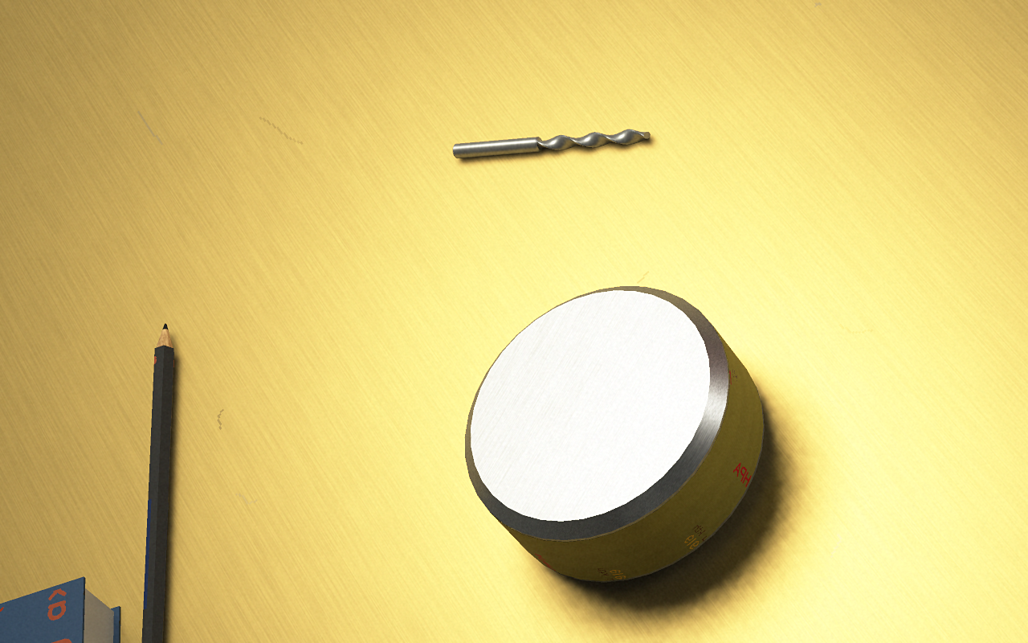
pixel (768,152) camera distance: 969 millimetres
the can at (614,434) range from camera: 893 millimetres
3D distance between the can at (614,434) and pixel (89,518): 212 millimetres
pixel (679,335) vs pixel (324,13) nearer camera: Pixel (679,335)
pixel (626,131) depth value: 995 millimetres
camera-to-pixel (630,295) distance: 917 millimetres
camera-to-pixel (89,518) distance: 1018 millimetres
